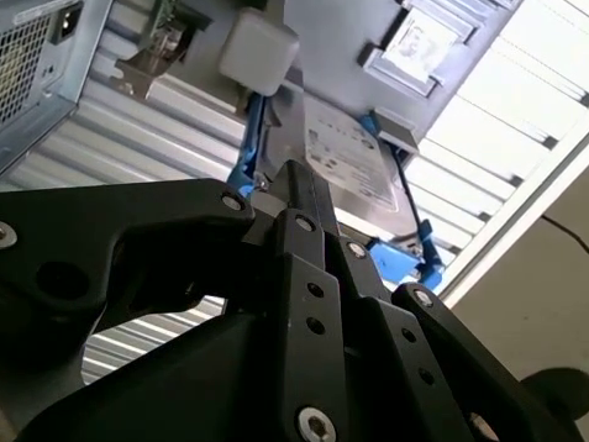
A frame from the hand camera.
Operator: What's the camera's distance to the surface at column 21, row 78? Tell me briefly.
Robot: Around 26.6 cm.
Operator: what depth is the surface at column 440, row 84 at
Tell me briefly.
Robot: It's roughly 34.5 cm from the lens.
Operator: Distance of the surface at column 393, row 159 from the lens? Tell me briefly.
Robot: I'd say 32.9 cm.
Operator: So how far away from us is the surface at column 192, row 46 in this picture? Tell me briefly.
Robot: It's about 29.6 cm away.
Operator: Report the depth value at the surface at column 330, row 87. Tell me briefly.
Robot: Depth: 34.8 cm.
